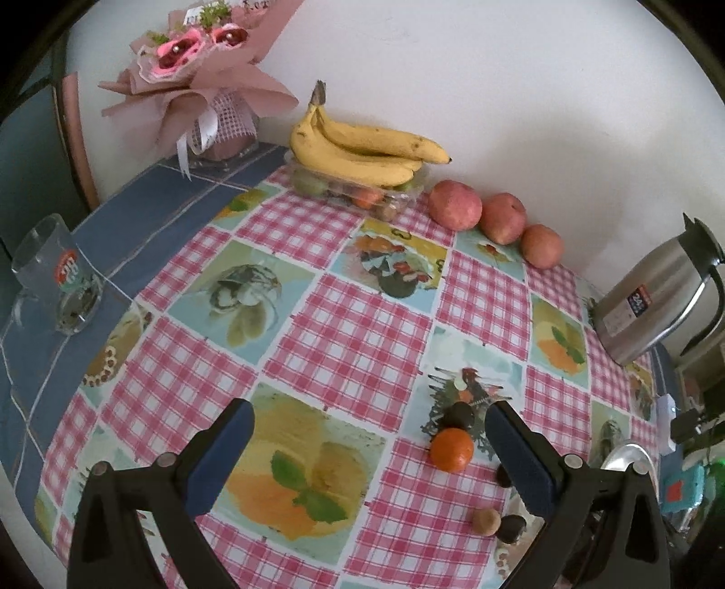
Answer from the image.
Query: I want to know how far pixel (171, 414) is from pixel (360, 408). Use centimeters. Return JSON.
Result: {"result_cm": 16.0}
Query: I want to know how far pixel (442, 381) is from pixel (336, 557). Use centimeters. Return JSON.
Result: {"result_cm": 17.7}
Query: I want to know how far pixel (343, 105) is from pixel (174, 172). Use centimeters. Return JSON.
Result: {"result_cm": 30.5}
